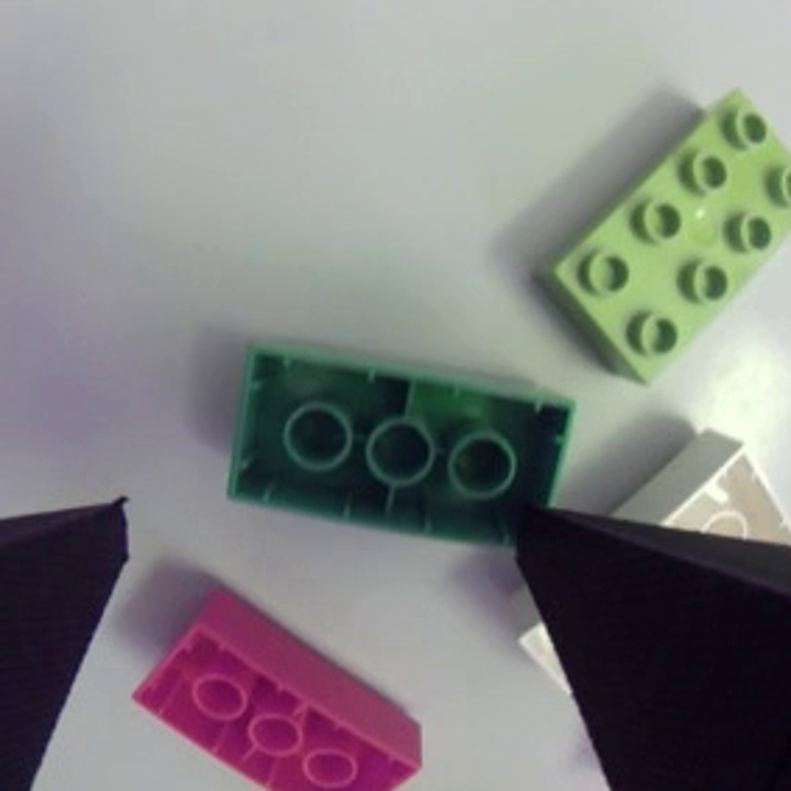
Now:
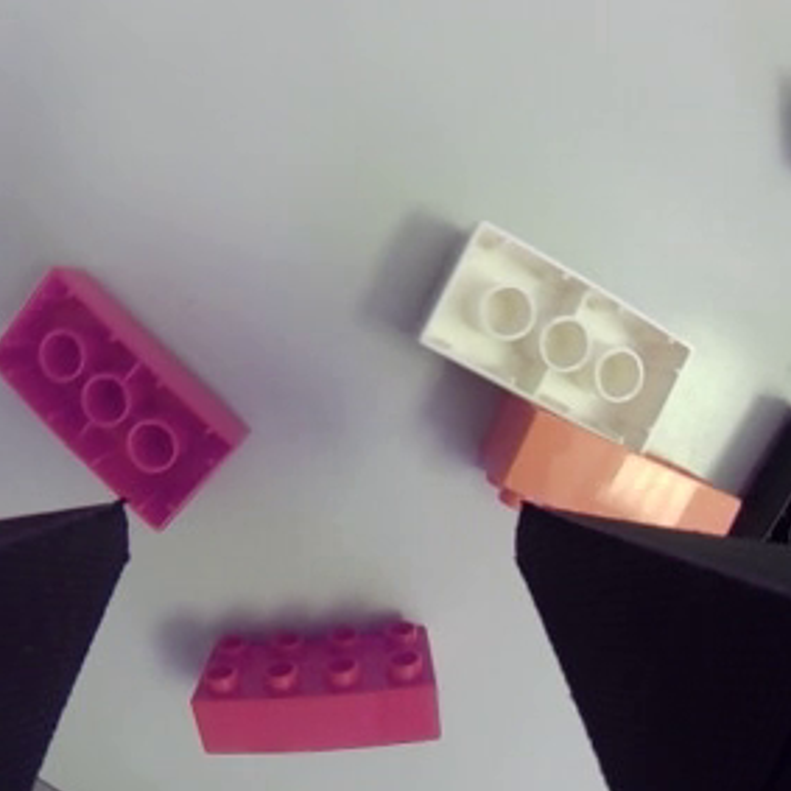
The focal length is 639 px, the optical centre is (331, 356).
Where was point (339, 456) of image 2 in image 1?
[502, 729]
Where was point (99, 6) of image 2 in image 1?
[178, 255]
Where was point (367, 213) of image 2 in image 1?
hidden
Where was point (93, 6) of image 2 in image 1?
[171, 255]
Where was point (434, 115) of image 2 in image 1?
[607, 395]
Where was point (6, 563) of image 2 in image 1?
on the gripper
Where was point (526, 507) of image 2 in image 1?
out of view
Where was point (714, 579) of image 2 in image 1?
on the gripper
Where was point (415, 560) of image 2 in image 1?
out of view
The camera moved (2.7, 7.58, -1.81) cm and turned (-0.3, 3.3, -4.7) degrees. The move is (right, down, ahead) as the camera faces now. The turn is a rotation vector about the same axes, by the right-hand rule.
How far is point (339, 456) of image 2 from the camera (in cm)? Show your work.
Match in image 1: (502, 729)
Lens distortion: too large to triangulate
Depth ~ 16.7 cm
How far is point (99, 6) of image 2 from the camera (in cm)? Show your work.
Match in image 1: (178, 255)
Lens distortion: too large to triangulate
Depth ~ 15.9 cm
